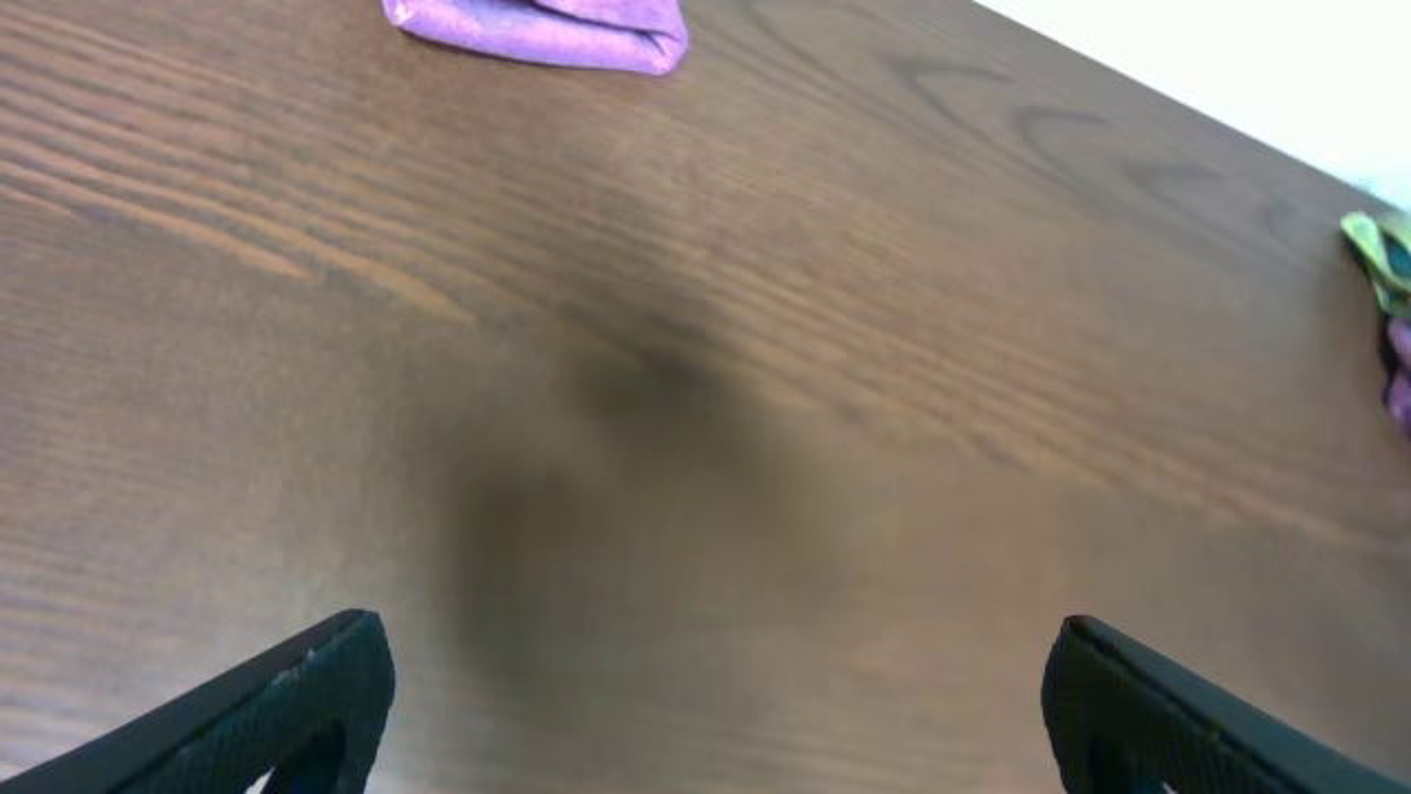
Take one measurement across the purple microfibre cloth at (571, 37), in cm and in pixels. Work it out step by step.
True size ≈ 12.5 cm
Endpoints: (419, 37), (686, 37)
Apparent size = 686 - 419 = 267 px
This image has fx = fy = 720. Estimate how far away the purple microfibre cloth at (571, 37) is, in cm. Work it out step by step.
Distance from the camera = focal length × true size / apparent size = 720 × 12.5 / 267 = 33.7 cm
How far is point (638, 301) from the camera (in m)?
0.315
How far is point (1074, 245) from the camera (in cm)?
44.7
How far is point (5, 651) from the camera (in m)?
0.200
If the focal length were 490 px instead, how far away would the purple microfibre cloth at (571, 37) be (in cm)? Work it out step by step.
Distance from the camera = focal length × true size / apparent size = 490 × 12.5 / 267 = 22.9 cm
